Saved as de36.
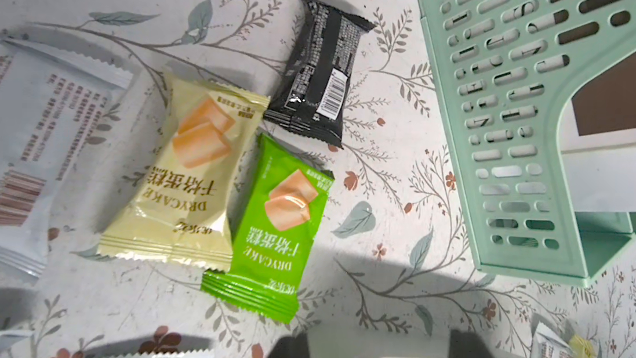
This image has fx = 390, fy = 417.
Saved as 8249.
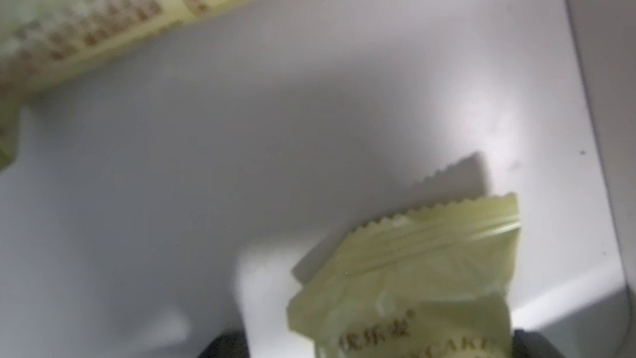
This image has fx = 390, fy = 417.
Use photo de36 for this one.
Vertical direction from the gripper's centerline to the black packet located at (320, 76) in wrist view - Up
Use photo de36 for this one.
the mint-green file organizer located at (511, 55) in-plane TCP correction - 4 inches right and 0 inches up
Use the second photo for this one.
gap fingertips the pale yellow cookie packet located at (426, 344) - 1 inch
